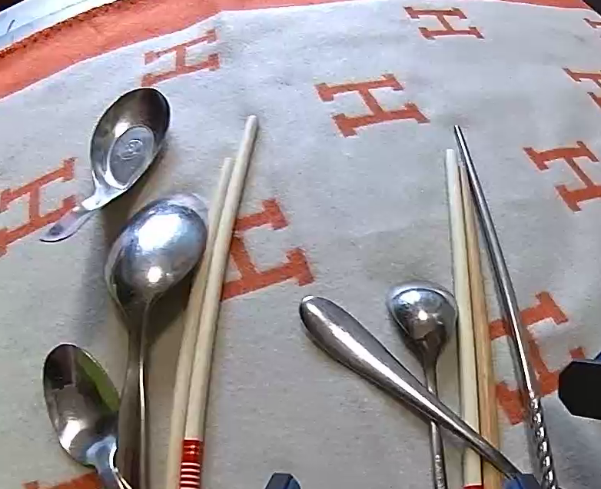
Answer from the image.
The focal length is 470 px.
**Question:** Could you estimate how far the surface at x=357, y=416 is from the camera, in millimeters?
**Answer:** It's about 149 mm away.

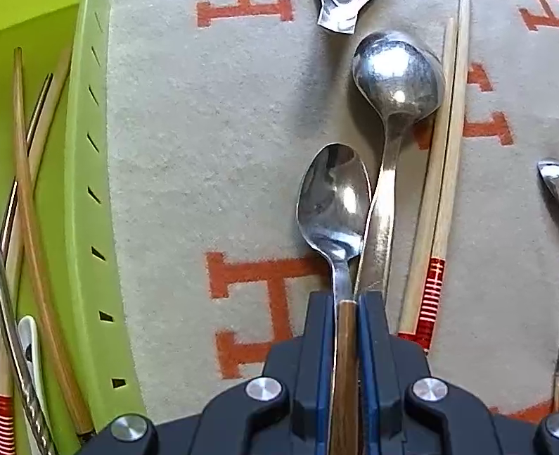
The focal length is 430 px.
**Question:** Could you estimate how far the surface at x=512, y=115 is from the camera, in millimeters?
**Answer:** It's about 171 mm away.

